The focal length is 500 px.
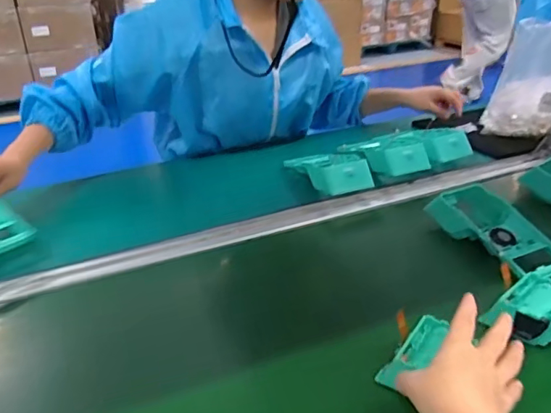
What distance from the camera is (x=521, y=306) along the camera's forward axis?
518mm

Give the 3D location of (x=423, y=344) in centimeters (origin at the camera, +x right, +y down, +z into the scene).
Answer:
(13.9, 13.0, 47.4)

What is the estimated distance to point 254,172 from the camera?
1.028 meters

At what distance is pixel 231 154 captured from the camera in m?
1.045

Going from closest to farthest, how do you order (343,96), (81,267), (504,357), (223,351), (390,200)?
1. (504,357)
2. (81,267)
3. (390,200)
4. (223,351)
5. (343,96)

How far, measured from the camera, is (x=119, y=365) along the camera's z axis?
3.217 ft

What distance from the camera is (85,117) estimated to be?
0.876m

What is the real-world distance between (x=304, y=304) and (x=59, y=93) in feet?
1.854

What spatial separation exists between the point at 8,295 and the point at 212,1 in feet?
1.984

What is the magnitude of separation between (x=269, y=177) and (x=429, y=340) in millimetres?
600

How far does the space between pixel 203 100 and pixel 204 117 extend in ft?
0.109

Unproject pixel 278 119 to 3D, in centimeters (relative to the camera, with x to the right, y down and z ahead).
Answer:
(0.6, -17.2, 98.9)

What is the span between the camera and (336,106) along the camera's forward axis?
1132 millimetres

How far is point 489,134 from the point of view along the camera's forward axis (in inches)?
40.47

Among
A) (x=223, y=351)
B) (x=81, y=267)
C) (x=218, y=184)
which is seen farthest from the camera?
(x=218, y=184)

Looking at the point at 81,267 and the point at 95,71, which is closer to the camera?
the point at 81,267

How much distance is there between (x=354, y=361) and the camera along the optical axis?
855 mm

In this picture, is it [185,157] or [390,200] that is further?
[185,157]

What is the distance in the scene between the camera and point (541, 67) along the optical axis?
0.984 metres

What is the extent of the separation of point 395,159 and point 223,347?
44.9 centimetres

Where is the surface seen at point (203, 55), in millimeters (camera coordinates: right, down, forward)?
(-131, -274, 900)

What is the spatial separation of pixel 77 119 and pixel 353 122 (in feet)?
1.959

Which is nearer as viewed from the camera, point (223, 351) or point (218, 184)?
point (223, 351)
